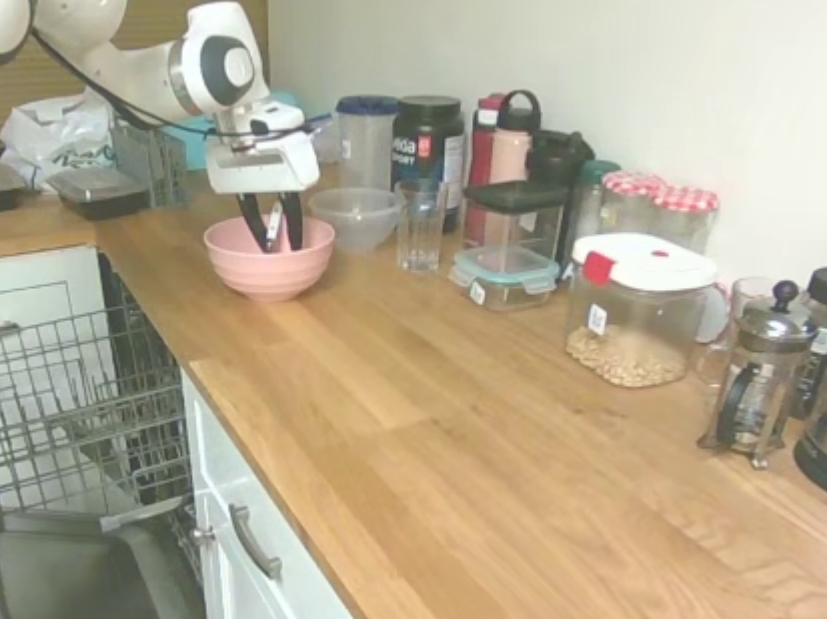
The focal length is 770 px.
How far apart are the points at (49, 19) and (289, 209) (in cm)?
43.1
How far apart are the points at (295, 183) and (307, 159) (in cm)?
3.6
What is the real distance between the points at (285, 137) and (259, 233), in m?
0.185
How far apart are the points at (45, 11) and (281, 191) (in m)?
0.425
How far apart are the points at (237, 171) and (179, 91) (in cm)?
18.8
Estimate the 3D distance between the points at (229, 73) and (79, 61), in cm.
18.1
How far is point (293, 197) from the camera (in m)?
1.102
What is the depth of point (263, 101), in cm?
105.2
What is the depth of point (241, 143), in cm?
107.7
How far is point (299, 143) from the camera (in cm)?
104.4
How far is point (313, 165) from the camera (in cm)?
106.3
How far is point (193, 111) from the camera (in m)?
0.980
